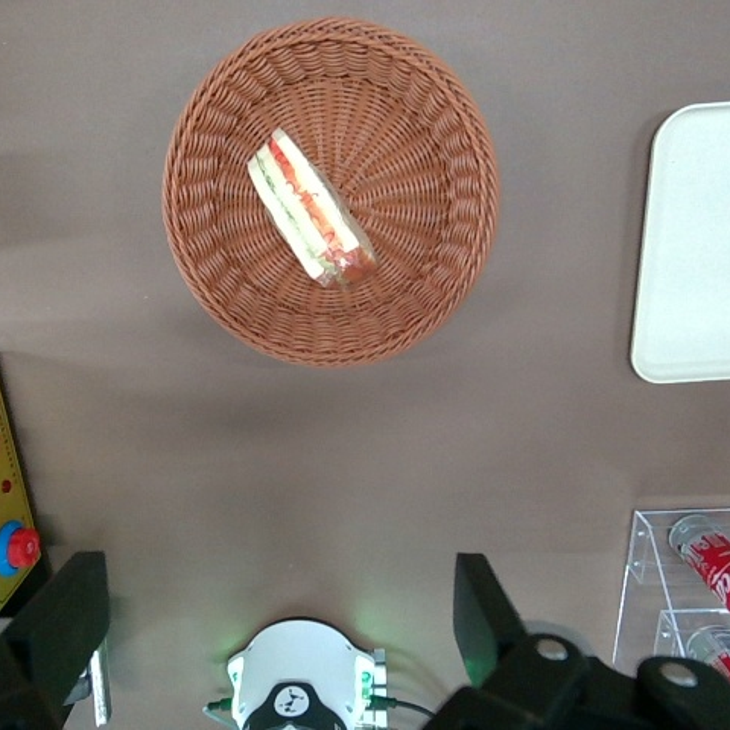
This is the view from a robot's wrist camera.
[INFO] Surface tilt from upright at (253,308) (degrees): 35 deg
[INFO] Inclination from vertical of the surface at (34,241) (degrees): 90 deg
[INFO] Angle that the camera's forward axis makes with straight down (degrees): 20 deg
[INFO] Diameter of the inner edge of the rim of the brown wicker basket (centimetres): 27.3 centimetres
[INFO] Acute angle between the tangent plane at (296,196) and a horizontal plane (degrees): 43 deg
